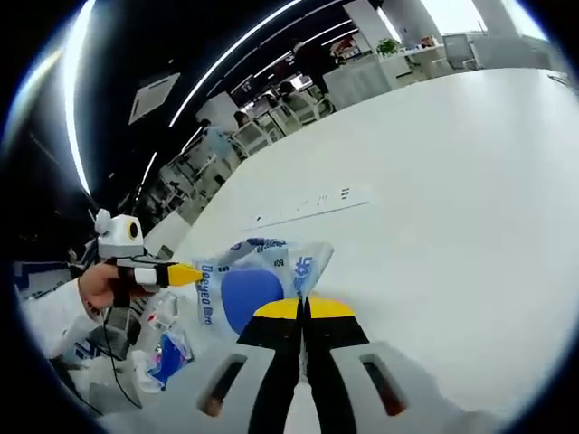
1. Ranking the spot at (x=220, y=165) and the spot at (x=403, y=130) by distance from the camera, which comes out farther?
Between the spot at (x=220, y=165) and the spot at (x=403, y=130), the more distant from the lens is the spot at (x=220, y=165).
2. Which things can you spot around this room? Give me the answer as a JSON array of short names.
["white table", "plastic bag", "gripper with yellow tips", "hand", "chairs", "people", "ceiling lights", "green plant"]
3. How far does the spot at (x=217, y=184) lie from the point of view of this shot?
The image puts the spot at (x=217, y=184) at a depth of 469 centimeters.
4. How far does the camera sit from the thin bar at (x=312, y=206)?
Seen from the camera, the thin bar at (x=312, y=206) lies at a depth of 33 centimeters.
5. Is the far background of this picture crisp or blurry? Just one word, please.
Blurry
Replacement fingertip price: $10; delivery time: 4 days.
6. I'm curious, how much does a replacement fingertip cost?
$10
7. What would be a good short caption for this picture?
Gripper reaching for a bag in an office
